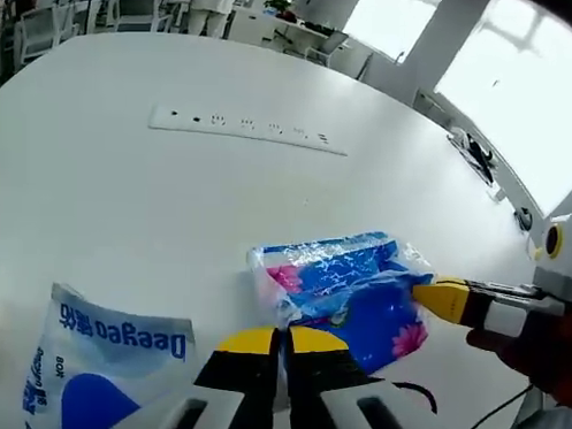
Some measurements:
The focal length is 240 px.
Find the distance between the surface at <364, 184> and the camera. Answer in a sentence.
From the viewpoint of this photo, the surface at <364, 184> is 0.334 meters away.
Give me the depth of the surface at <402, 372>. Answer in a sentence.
Relative to the camera, the surface at <402, 372> sits at a depth of 0.170 meters.
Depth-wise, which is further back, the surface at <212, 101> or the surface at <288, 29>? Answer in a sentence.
Checking the surface at <212, 101> against the surface at <288, 29>, the farther from the camera turns out to be the surface at <288, 29>.
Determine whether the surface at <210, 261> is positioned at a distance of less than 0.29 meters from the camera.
Yes.
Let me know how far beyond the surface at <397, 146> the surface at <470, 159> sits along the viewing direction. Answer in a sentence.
The difference in camera distance, the surface at <470, 159> minus the surface at <397, 146>, is 0.469 meters.
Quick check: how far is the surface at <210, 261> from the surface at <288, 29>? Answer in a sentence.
The distance of the surface at <210, 261> from the surface at <288, 29> is about 3.923 meters.
